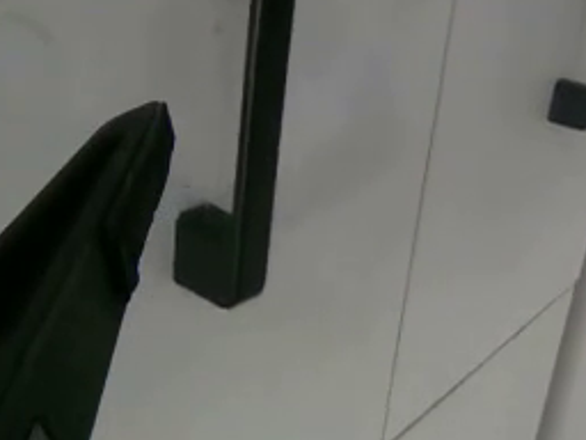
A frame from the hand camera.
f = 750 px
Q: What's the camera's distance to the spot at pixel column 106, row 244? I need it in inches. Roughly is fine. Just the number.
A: 4
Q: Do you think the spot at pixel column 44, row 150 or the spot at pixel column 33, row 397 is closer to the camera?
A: spot at pixel column 33, row 397
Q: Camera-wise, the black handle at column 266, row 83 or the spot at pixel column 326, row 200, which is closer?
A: black handle at column 266, row 83
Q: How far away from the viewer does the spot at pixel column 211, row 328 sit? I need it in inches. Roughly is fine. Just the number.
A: 9
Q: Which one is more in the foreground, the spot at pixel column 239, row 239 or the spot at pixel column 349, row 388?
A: spot at pixel column 239, row 239
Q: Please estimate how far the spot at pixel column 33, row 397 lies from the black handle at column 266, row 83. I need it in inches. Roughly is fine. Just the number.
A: 4
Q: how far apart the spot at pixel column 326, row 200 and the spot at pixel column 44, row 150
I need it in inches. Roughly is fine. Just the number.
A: 4
